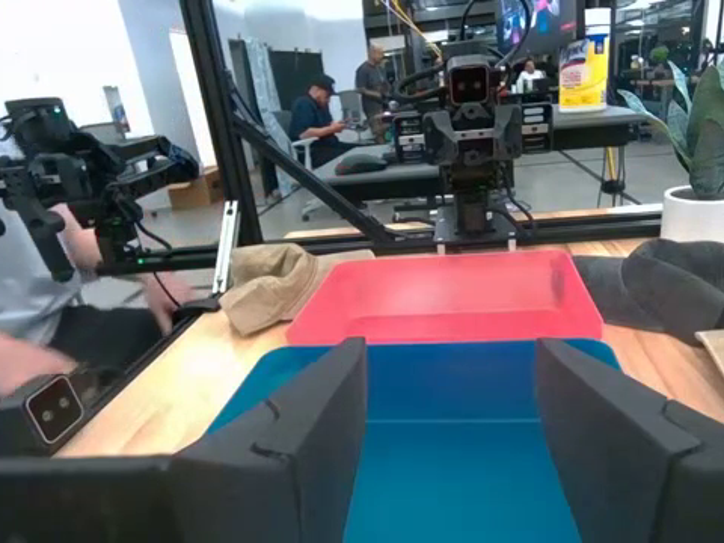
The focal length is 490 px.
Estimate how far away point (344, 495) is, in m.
0.081
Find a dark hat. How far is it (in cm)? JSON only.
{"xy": [676, 288], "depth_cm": 46.3}
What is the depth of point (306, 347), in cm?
37.7
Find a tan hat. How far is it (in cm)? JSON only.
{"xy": [281, 273], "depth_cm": 64.8}
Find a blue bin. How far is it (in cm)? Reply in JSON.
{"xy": [459, 483], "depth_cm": 32.4}
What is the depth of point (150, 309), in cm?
72.0
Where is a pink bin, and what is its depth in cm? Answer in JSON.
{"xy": [489, 296], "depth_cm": 54.2}
